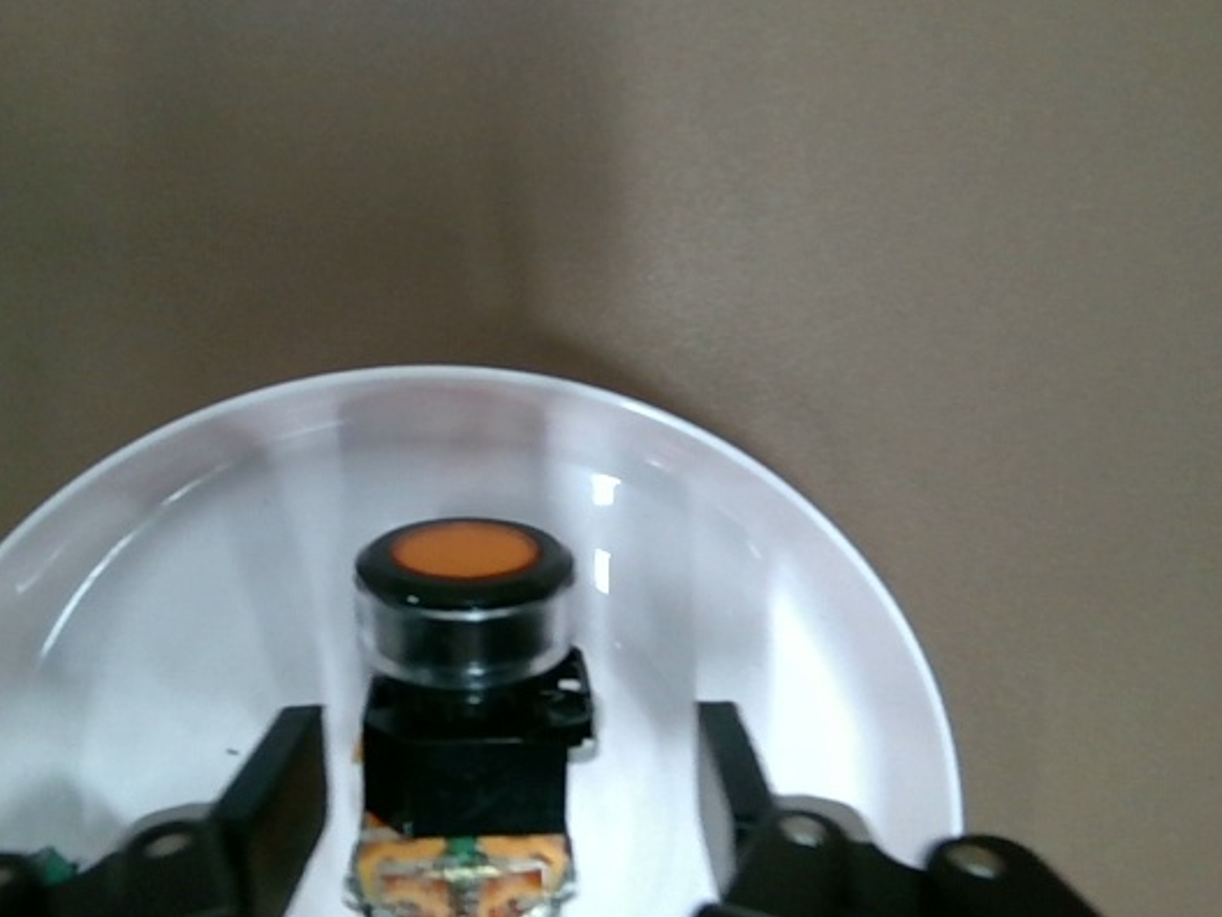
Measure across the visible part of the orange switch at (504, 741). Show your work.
Physical size ≈ 3.2 cm
Edge pixels: (363, 738), (585, 743)
Size in the image = √((585 − 363)² + (743 − 738)²) = 222 px
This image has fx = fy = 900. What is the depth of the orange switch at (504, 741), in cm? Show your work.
Depth = focal length × physical size / size in the image = 900 × 3.2 / 222 = 13.0 cm
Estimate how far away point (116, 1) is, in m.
0.141
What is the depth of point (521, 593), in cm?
12.9
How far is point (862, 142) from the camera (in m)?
0.155
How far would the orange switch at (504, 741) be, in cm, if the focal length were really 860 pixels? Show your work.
Depth = focal length × physical size / size in the image = 860 × 3.2 / 222 = 12.4 cm
